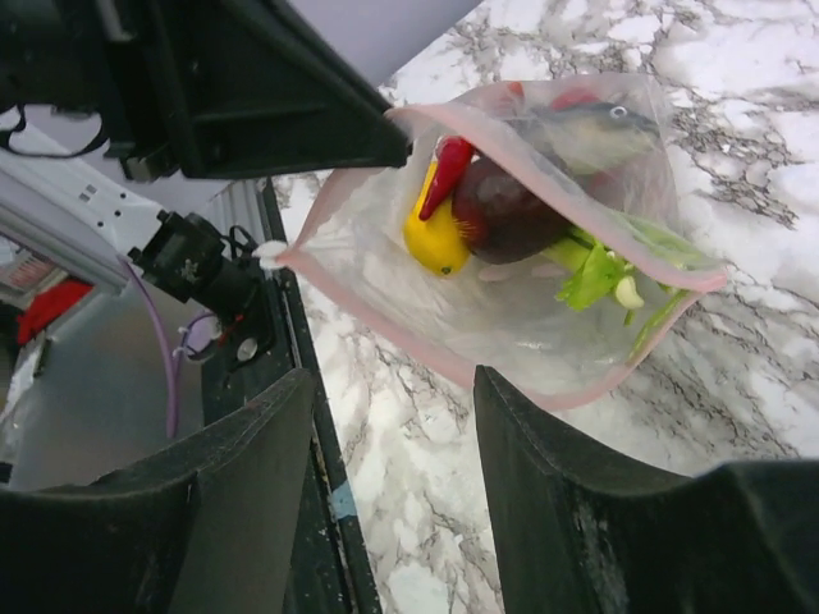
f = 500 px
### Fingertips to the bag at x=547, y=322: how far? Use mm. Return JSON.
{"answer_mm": 257}

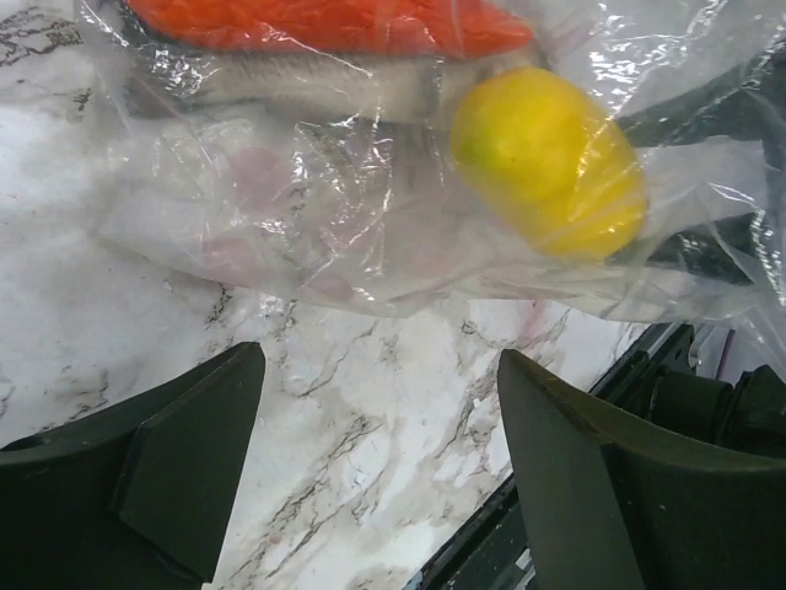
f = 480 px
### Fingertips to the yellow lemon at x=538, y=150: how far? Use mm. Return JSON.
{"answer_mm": 91}

